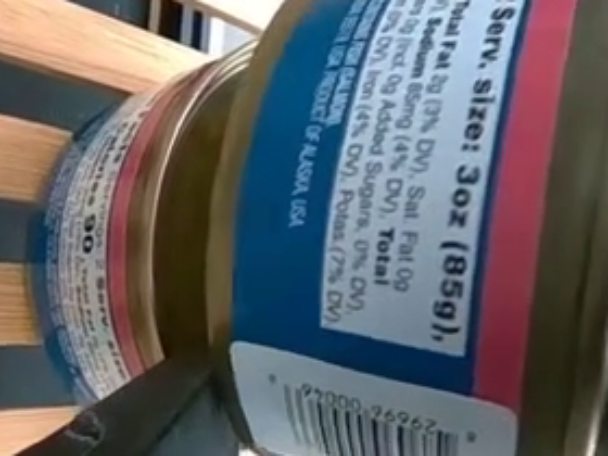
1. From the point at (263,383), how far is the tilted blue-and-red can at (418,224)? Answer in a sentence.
In the real scene, the point at (263,383) and the tilted blue-and-red can at (418,224) are separated by 2.8cm, point to point.
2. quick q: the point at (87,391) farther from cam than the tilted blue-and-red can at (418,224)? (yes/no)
Yes
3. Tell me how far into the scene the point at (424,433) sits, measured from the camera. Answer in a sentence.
Seen from the camera, the point at (424,433) lies at a depth of 7.9cm.
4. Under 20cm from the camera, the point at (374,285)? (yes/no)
Yes
